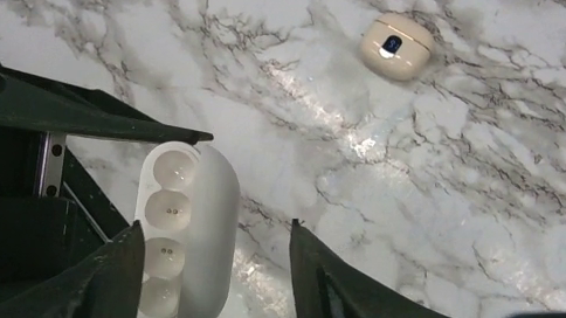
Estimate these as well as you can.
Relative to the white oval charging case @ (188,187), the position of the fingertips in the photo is lower.
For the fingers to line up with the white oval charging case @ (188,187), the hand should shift 1.0 cm to the left.
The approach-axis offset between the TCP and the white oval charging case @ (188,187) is 2.1 cm.
